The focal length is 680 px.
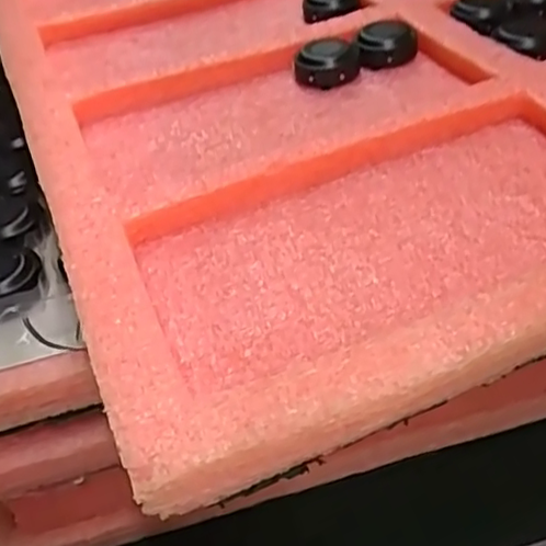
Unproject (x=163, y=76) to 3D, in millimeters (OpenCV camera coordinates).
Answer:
(-48, -87, 306)

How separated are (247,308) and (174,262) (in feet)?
0.116

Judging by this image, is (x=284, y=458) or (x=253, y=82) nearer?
(x=284, y=458)

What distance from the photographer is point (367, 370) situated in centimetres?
16.9

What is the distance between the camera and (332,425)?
164 millimetres

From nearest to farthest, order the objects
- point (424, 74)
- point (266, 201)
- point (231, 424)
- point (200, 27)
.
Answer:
point (231, 424), point (266, 201), point (424, 74), point (200, 27)

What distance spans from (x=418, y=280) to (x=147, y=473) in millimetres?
99

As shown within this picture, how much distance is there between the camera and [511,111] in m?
0.262

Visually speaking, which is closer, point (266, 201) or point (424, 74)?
point (266, 201)

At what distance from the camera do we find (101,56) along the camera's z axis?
352mm

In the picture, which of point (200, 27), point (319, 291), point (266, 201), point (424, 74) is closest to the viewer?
point (319, 291)

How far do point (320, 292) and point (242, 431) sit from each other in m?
0.062

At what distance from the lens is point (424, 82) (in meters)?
0.298

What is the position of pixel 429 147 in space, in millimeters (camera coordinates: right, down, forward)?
(59, -48, 258)

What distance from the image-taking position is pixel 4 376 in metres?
0.239

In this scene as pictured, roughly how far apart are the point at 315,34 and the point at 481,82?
9.0 centimetres

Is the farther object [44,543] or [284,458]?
[44,543]

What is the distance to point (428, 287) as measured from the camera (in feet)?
0.671

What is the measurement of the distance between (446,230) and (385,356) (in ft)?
0.221

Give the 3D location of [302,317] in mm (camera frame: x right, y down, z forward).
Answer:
(9, 13, 202)

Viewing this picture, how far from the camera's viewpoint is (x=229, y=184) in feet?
0.781

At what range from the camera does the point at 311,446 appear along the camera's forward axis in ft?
0.550

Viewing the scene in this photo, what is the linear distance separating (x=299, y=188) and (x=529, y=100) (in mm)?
96
